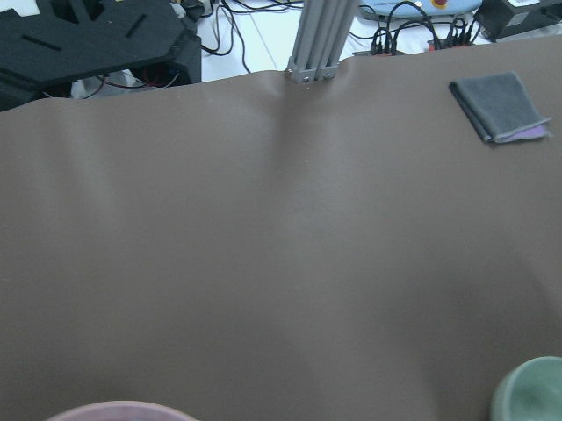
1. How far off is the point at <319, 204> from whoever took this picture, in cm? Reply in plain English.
Roughly 50.0 centimeters.
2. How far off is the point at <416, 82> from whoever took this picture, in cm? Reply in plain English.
Roughly 63.4 centimeters.
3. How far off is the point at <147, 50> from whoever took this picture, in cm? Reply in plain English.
Roughly 54.3 centimeters.
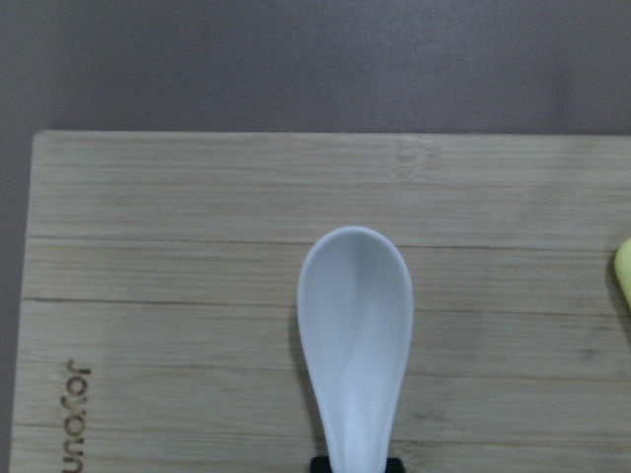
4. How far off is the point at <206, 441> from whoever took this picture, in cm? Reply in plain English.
Roughly 15.9 centimeters.
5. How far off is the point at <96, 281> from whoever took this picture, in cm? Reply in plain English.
Roughly 16.5 centimeters.
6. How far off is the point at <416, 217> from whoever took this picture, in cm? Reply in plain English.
Roughly 16.4 centimeters.
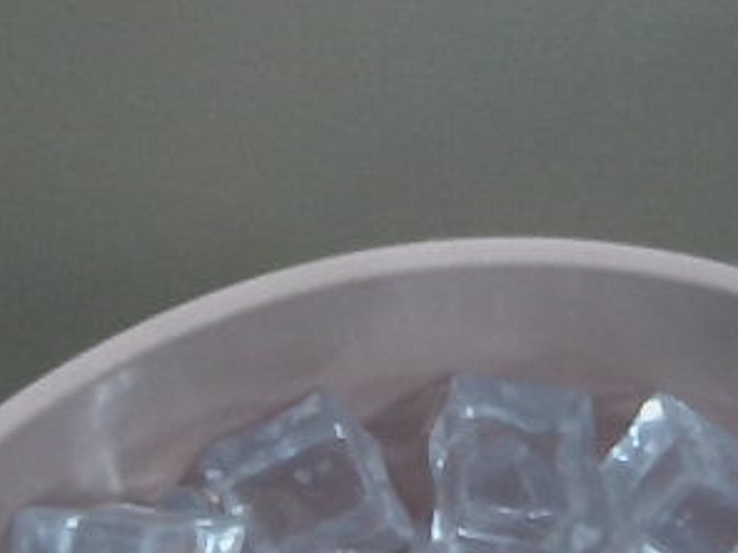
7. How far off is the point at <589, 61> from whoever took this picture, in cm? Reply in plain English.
Roughly 25.9 centimeters.
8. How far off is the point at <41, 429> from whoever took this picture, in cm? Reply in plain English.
Roughly 13.6 centimeters.
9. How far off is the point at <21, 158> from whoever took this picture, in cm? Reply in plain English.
Roughly 24.7 centimeters.
